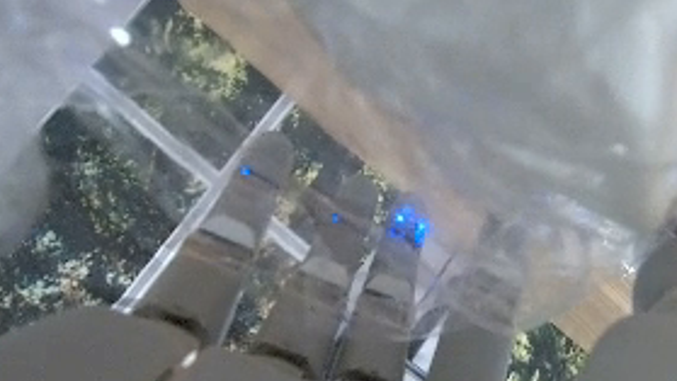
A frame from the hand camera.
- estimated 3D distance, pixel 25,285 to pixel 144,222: 0.084 m
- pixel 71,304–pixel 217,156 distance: 0.137 m
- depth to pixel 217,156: 0.431 m
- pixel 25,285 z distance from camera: 0.414 m
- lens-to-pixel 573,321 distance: 0.362 m
